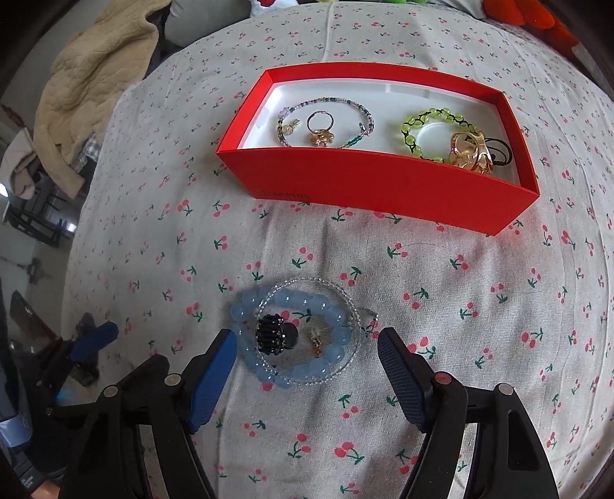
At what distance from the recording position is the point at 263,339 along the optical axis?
127 millimetres

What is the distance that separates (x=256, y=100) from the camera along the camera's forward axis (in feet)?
0.431

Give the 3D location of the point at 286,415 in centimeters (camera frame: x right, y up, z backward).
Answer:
(-1.3, -8.6, -12.0)

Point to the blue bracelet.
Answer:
[296, 334]

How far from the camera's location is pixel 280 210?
0.518 ft

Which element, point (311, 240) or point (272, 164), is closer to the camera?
point (272, 164)

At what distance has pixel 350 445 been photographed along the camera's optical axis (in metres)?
0.106

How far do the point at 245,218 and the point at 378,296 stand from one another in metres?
0.105

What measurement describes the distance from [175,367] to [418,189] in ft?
0.646

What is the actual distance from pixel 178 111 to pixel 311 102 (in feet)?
0.781

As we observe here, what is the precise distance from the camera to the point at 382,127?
0.119 metres

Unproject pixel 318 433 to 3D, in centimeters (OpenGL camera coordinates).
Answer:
(0.6, -9.4, -11.3)

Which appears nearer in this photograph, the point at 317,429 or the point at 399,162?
the point at 399,162

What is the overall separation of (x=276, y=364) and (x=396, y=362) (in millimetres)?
75

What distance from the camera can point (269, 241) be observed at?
0.500ft

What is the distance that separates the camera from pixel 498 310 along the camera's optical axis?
0.104 meters

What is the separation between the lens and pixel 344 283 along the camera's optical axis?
5.37 inches

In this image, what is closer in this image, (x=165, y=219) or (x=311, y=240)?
(x=311, y=240)
